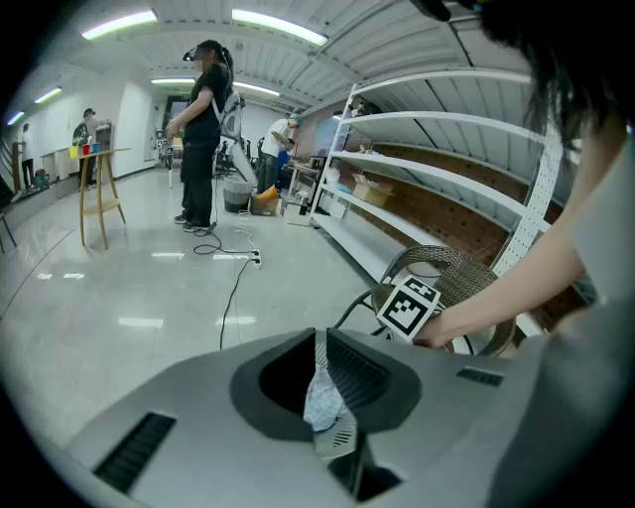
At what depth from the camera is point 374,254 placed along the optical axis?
1.557m

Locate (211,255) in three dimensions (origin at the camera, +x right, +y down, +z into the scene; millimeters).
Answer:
(-811, 4, 1016)

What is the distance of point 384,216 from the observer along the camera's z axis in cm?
119.8

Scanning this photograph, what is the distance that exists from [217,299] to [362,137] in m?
2.402

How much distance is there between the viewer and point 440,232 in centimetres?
124.7

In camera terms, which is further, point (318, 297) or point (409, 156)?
point (409, 156)

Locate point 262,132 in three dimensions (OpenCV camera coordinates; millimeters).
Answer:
(-1914, -4313, 4212)

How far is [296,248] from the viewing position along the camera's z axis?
1.522 metres

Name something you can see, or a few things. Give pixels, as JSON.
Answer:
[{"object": "black cable", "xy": [233, 290]}]

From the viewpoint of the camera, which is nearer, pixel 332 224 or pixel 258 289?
pixel 258 289

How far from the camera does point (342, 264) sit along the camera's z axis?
5.104 ft

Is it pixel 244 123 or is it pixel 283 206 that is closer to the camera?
pixel 283 206

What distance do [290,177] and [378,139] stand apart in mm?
1958

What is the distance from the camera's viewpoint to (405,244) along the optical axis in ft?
5.183

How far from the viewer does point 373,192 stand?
1363 millimetres

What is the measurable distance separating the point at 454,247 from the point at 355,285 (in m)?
1.039

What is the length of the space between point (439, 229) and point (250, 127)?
19.780 ft

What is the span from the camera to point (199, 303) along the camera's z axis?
68.7 cm
